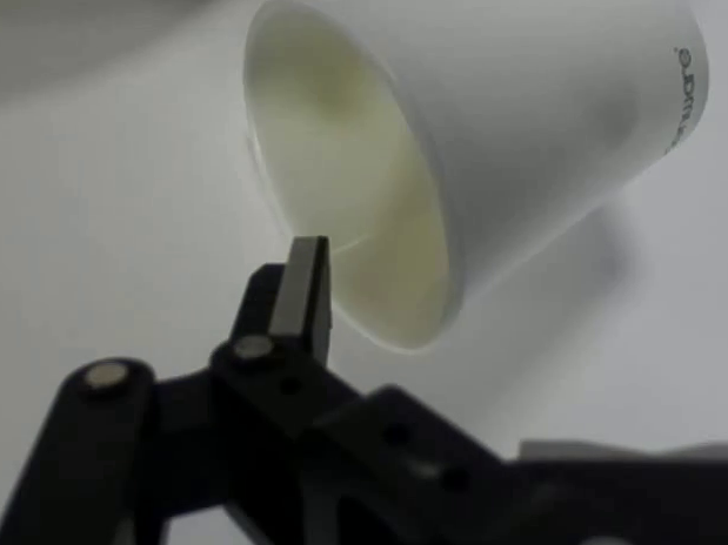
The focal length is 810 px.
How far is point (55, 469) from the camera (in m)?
0.090
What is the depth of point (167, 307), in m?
0.190
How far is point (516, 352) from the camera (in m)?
0.221
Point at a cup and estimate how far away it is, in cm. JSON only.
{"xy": [462, 106], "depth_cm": 14.6}
